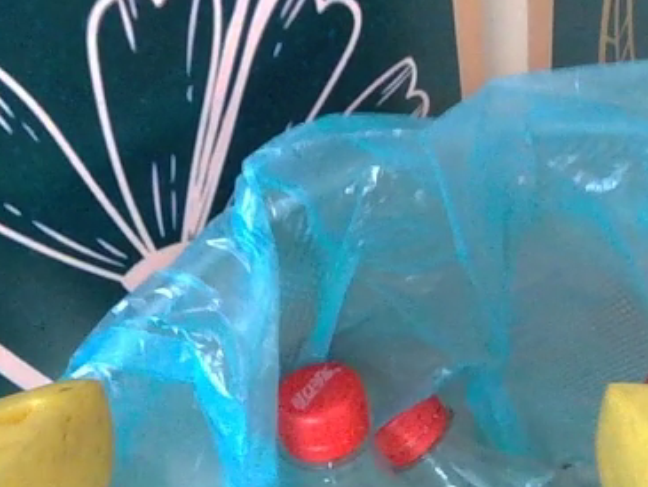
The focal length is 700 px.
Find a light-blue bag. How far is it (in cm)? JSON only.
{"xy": [592, 226], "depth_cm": 20.8}
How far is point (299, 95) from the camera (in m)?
0.21
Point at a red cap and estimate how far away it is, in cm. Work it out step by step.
Position in the image: (324, 413)
Opposite edges: (324, 363), (324, 463)
Size in the image = 463 - 363 = 100 px
True size ~ 2.9 cm
Distance = focal length * true size / size in the image = 700 * 2.9 / 100 = 20.3 cm
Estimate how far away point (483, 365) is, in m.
0.25
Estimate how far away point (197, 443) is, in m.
0.18
